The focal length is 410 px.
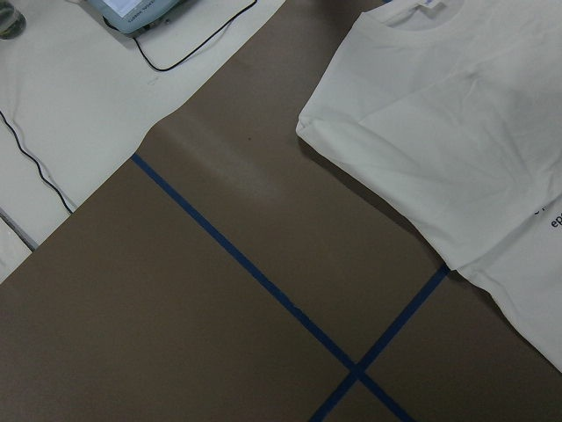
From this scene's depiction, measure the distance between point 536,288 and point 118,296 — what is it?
0.47 m

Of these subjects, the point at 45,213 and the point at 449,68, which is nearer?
the point at 449,68

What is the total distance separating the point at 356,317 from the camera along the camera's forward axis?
0.44 m

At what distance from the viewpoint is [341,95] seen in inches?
20.88

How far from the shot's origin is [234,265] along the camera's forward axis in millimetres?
484

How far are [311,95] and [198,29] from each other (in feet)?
1.13

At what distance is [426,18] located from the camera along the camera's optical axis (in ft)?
1.79

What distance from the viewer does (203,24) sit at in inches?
29.87

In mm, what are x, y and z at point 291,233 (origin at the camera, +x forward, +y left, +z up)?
(484, -12, -24)

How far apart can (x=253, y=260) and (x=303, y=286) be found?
0.220ft

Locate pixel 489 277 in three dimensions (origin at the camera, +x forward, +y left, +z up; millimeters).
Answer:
(424, -216, -66)

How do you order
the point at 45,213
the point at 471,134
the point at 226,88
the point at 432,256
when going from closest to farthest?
the point at 432,256, the point at 471,134, the point at 226,88, the point at 45,213

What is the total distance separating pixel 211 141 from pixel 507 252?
378 mm

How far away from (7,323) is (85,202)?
179 millimetres

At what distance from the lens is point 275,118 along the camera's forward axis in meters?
0.54

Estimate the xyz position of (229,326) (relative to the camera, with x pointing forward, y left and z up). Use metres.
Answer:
(0.462, 0.059, -0.128)

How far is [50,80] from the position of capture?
0.78 m

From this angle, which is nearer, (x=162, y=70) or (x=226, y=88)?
(x=226, y=88)

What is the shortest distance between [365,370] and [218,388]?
159mm

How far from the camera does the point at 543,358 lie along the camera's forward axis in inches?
15.52

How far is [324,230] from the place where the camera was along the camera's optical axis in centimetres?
47.7

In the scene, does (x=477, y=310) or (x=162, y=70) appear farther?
(x=162, y=70)

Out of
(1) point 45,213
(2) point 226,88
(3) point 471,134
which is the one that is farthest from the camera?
(1) point 45,213
